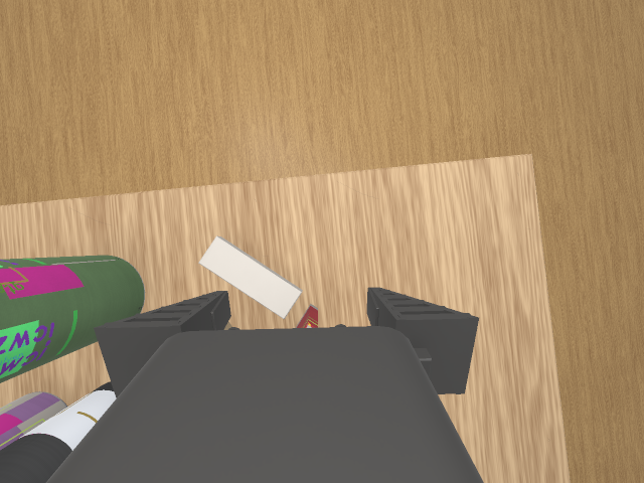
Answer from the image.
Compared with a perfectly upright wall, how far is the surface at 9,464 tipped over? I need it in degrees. 31
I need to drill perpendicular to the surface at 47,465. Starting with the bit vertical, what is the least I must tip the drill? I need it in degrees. 61
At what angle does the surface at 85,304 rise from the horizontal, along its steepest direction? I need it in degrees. 90
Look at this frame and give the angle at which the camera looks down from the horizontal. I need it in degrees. 89
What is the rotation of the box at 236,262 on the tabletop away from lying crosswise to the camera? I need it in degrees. 33
